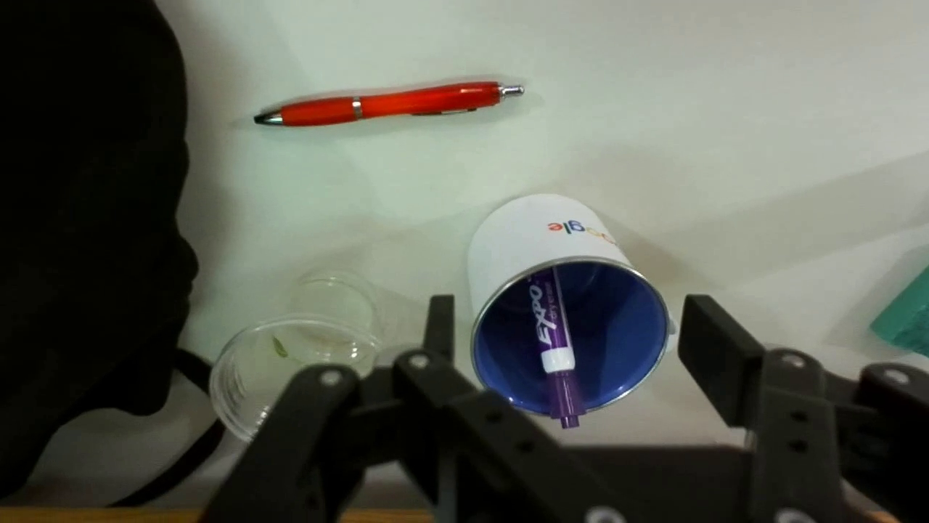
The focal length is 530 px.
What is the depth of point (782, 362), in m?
0.12
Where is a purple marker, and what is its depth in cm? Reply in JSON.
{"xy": [556, 320], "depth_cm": 28.9}
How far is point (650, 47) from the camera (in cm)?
27.4
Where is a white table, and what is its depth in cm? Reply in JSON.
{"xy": [689, 87], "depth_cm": 28.6}
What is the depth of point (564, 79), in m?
0.28
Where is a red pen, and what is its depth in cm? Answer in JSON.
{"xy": [393, 104], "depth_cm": 26.8}
